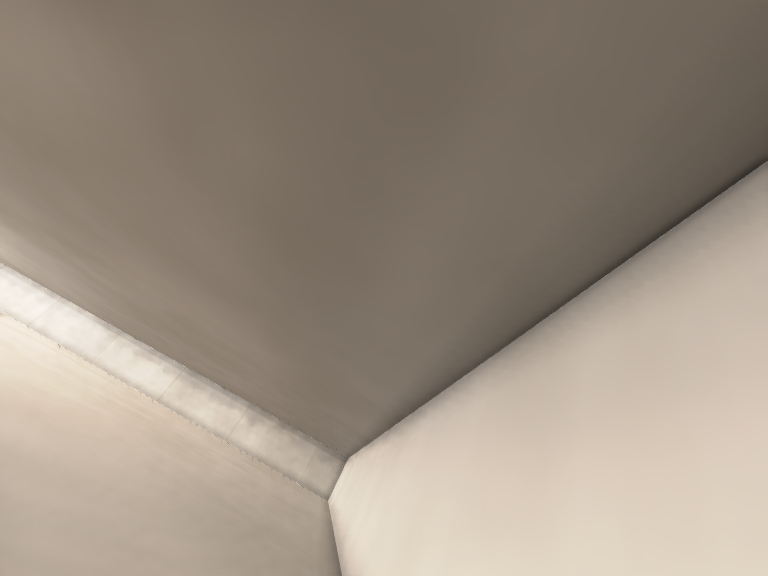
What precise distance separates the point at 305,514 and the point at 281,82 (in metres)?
0.908

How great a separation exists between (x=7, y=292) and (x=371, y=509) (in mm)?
2698

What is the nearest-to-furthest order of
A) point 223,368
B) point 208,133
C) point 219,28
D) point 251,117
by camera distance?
point 219,28
point 251,117
point 208,133
point 223,368

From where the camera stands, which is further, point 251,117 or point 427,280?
point 427,280

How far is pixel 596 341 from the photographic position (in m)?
0.140

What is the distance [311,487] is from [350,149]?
6.295 feet

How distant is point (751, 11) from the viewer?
0.081 m

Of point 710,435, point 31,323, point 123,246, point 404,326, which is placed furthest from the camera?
point 31,323

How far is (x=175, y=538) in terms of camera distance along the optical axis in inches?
10.14

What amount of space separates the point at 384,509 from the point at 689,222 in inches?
15.37

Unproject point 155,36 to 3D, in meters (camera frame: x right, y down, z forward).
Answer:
(-0.118, -0.130, 0.167)

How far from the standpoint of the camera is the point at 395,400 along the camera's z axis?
0.490m

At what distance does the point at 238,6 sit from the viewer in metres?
0.136

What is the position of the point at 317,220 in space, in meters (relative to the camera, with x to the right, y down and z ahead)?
(-0.047, -0.048, 0.227)

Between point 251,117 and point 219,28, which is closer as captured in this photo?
point 219,28

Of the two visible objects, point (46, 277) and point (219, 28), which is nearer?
point (219, 28)

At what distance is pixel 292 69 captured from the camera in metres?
0.147

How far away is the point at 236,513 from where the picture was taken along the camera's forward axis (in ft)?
1.425

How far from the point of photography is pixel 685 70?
0.306ft

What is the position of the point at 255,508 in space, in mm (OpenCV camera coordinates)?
(-212, 364, 531)

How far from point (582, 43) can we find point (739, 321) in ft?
0.299

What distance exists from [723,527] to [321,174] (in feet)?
0.662

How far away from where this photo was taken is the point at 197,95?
0.186m
